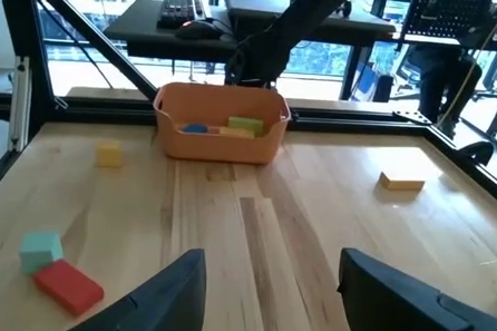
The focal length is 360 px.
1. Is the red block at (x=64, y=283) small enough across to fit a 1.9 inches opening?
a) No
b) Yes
b
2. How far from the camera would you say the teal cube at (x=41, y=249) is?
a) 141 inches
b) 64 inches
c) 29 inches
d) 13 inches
d
